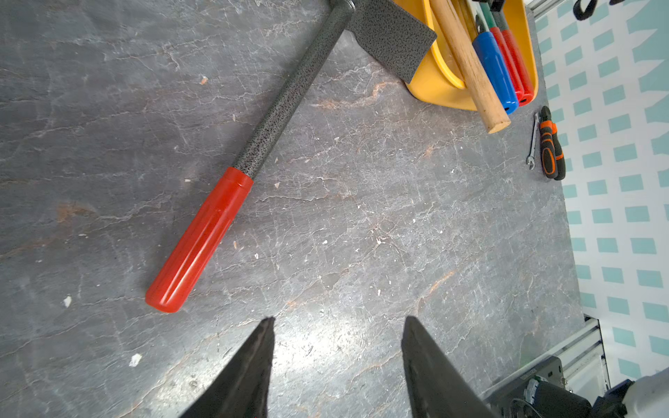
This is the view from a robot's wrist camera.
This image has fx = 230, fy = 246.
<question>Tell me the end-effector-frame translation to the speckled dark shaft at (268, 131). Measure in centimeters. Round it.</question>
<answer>6 cm to the left, 5 cm up, 16 cm forward</answer>
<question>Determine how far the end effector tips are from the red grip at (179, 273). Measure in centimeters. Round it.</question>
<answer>14 cm</answer>
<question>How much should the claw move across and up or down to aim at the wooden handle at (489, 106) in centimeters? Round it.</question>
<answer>17 cm to the right, 6 cm up</answer>
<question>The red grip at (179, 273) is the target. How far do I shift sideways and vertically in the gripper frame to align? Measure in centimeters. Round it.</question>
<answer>12 cm to the left, 3 cm down</answer>
